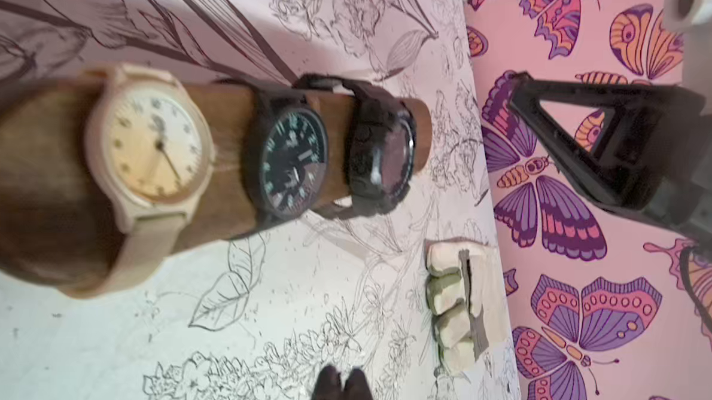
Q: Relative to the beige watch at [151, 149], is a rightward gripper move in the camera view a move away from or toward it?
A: away from
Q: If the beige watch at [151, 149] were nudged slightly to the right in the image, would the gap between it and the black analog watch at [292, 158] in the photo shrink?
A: yes
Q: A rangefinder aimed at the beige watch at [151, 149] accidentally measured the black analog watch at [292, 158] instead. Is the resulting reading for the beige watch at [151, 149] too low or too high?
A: too high
